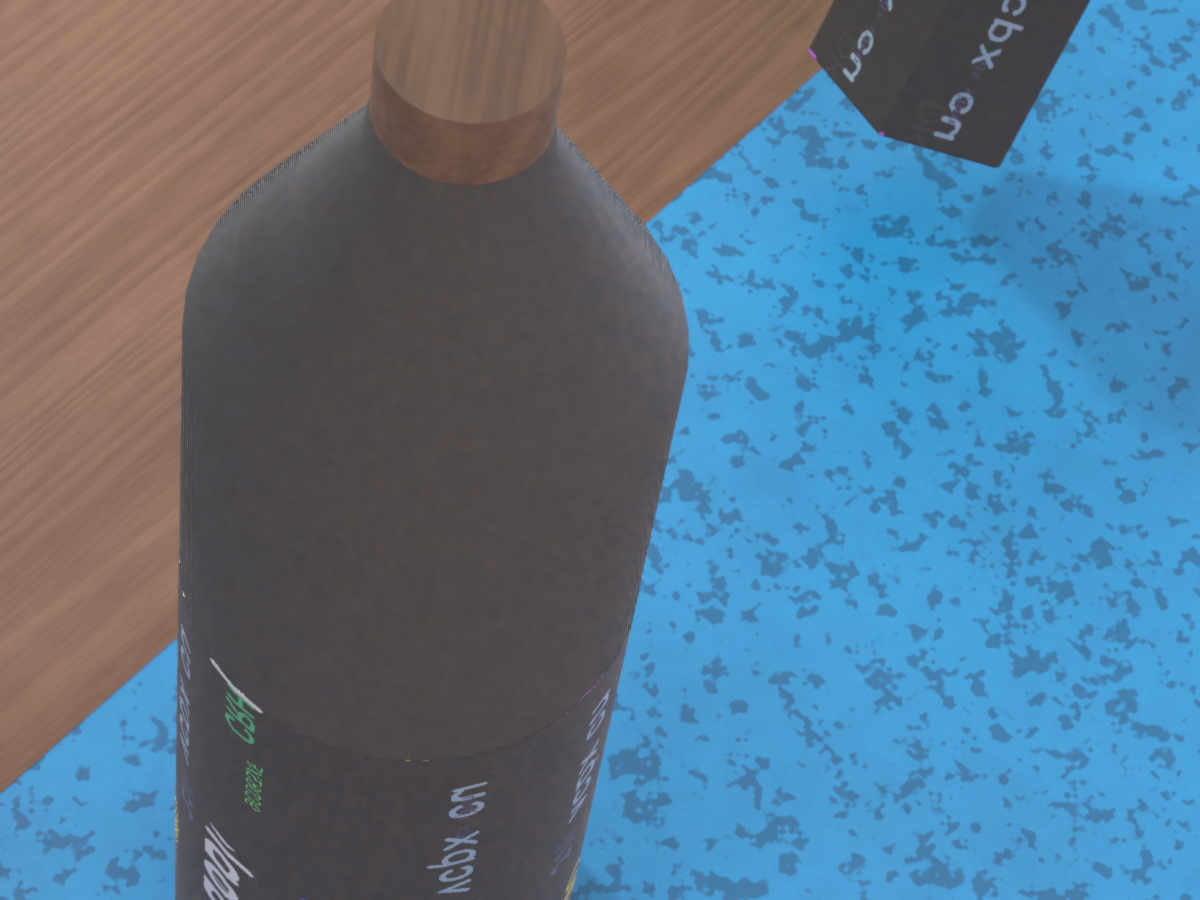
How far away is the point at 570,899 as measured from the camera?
2.768 feet

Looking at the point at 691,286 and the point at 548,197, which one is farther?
the point at 691,286

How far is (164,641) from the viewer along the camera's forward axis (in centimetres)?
86.8

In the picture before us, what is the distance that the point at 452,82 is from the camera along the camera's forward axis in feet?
1.878

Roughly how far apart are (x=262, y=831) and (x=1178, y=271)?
337mm

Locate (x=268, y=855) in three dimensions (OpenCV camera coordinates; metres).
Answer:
(-0.066, 0.080, 0.734)

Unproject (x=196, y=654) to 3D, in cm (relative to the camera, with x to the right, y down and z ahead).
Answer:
(-7.6, 3.9, 70.1)

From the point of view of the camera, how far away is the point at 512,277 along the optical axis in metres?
0.597

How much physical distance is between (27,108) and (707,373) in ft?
0.614

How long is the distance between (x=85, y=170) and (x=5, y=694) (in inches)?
5.95

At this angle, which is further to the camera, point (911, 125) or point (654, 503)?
point (911, 125)

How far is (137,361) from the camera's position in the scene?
2.982 feet

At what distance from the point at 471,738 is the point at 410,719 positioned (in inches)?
0.59

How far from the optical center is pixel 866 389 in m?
0.927

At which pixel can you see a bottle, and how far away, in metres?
(416,485), 0.613 metres

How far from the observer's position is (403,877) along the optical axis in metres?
0.726

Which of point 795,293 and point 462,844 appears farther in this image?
point 795,293

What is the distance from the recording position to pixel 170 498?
2.917ft
